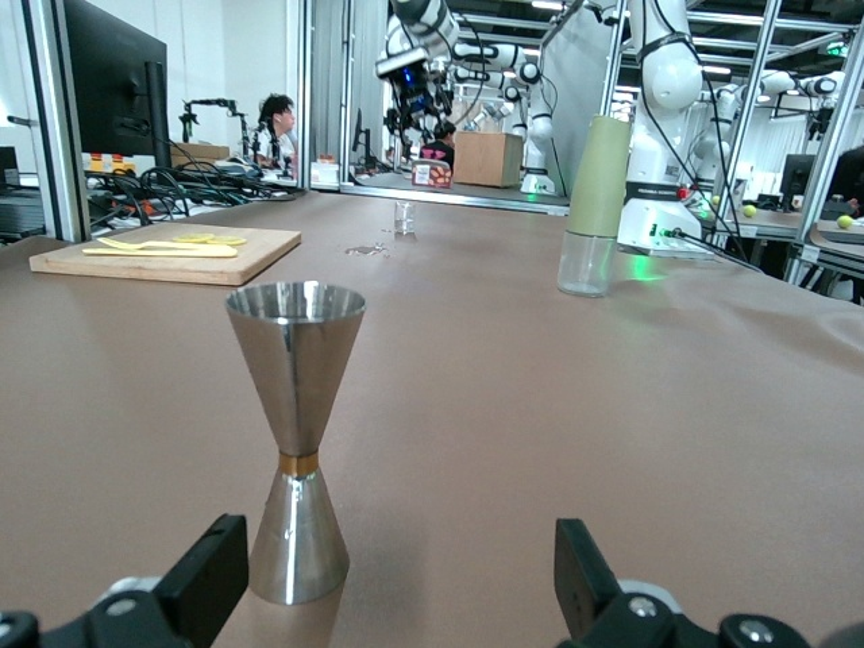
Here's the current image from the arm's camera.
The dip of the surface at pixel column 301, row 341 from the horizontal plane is 81 degrees.
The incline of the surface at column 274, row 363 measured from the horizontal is 78 degrees.
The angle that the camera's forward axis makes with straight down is 72 degrees.
